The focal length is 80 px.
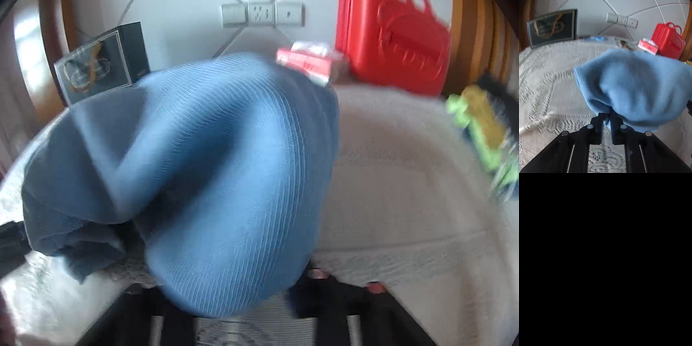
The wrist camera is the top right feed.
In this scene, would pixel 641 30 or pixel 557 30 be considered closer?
pixel 557 30

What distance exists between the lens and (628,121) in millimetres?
104

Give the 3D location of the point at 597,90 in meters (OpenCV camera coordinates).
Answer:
(-0.010, 0.005, 0.103)

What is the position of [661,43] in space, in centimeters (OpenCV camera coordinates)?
(36.1, -28.4, 38.4)

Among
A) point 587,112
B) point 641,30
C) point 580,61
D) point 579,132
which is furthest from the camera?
point 641,30

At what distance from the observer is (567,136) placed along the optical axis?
6.0 cm

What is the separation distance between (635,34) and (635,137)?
0.792 metres

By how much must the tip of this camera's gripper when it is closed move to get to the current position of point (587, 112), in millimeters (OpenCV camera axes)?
(-34, 9, 16)

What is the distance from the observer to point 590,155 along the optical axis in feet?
0.309

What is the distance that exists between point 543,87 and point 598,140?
185 millimetres

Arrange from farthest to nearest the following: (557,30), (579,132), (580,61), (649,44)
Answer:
(649,44) > (557,30) > (580,61) > (579,132)

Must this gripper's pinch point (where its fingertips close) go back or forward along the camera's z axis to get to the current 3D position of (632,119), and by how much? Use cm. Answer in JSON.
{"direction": "back", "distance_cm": 2.6}

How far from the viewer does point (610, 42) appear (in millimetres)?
391

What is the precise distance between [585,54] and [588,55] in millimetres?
12

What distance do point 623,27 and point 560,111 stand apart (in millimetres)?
724

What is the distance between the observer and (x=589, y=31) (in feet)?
1.779

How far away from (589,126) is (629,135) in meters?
0.041

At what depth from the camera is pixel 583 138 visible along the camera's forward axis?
0.192 ft

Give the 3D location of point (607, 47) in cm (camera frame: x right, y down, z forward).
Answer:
(0.8, -17.4, 33.8)

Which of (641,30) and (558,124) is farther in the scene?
(641,30)

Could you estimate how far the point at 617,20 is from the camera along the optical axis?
0.494 metres

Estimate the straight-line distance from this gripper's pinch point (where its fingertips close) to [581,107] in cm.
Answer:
5.1

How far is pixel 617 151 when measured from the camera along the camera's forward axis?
105 millimetres

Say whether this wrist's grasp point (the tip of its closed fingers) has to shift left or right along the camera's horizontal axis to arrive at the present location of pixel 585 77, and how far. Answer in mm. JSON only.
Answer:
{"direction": "left", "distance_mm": 24}

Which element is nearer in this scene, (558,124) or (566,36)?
(558,124)

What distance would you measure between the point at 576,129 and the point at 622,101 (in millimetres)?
93

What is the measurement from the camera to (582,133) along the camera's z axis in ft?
0.212
